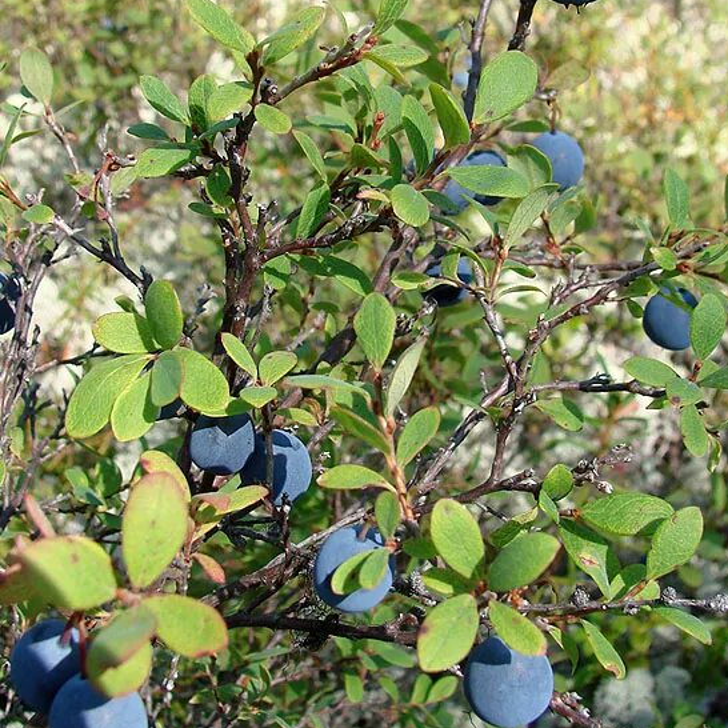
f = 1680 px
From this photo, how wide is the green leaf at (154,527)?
0.6 cm.
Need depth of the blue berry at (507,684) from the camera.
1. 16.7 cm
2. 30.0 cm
1
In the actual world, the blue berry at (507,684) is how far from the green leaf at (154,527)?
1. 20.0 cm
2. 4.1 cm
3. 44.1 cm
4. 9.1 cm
2
